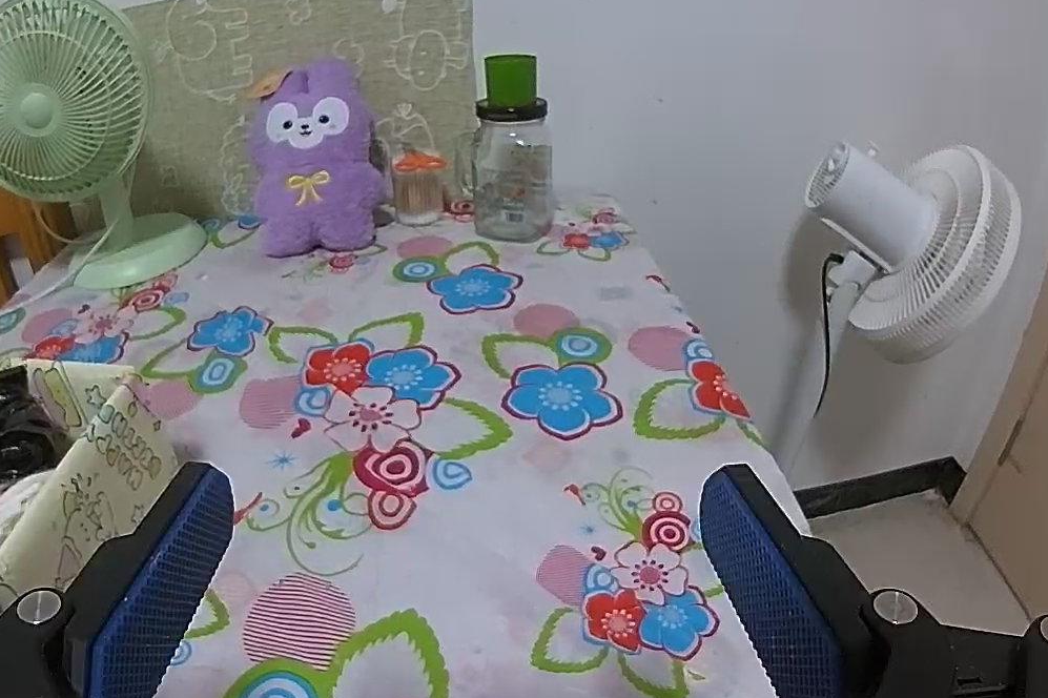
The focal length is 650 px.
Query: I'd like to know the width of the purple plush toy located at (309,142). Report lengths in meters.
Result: That'd be about 0.125m.
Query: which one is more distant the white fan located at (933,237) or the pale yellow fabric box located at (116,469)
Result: The white fan, I'd say.
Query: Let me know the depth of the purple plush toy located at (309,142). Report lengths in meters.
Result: 0.647m or so.
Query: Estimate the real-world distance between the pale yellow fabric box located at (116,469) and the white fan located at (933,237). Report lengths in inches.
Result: Roughly 31.6in.
